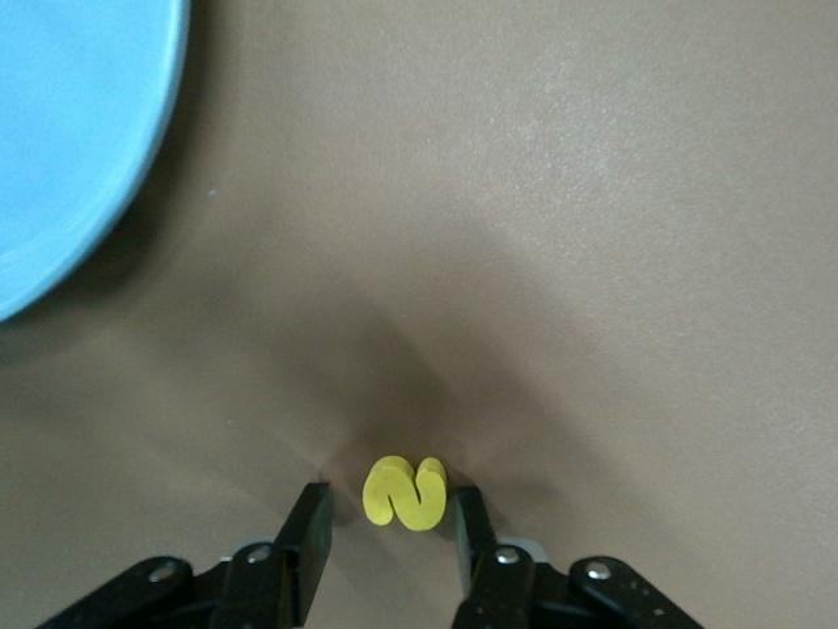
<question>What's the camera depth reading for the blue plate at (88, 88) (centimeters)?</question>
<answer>13.6</answer>
